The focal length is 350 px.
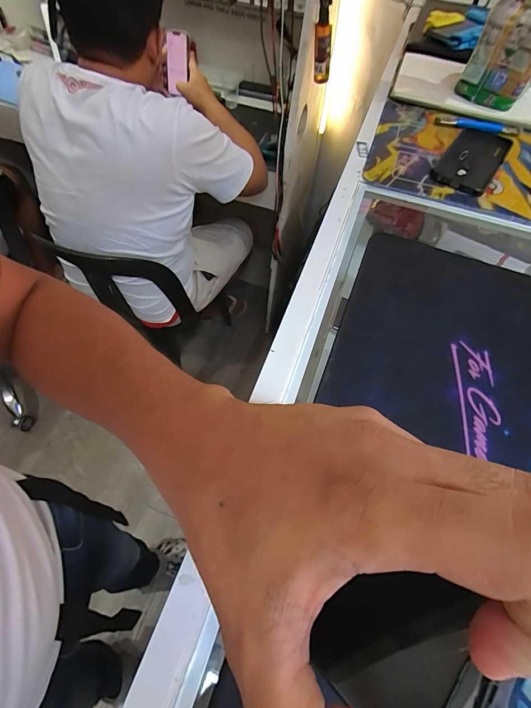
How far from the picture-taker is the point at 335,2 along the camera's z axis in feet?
2.301

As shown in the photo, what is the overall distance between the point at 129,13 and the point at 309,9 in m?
0.365

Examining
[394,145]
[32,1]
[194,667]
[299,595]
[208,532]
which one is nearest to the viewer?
[299,595]

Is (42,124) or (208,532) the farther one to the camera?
(42,124)

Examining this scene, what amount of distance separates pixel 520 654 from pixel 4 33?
1.871 metres

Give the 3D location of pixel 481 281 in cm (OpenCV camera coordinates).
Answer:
(24.0, -8.0, 38.6)

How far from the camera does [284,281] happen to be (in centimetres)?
138.9

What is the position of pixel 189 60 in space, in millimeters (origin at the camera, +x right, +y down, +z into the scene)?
(-200, -768, 913)

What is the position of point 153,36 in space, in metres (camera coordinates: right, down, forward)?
(-0.221, -0.624, 0.686)

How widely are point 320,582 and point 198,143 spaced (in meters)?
0.832

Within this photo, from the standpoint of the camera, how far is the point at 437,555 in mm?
88

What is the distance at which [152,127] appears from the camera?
65.7 centimetres

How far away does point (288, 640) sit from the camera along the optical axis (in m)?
0.104

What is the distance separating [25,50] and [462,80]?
1415mm

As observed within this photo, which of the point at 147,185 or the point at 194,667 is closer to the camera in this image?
the point at 194,667

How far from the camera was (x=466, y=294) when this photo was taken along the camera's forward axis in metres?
0.381

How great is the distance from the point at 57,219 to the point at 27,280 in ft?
2.047

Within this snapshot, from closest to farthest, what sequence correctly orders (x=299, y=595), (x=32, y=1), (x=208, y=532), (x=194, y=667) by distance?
(x=299, y=595)
(x=208, y=532)
(x=194, y=667)
(x=32, y=1)

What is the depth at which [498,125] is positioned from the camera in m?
0.560

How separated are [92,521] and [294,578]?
1.647ft

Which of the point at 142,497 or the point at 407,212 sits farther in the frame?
the point at 142,497

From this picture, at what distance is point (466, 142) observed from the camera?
1.754 feet

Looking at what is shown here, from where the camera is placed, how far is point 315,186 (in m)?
1.363
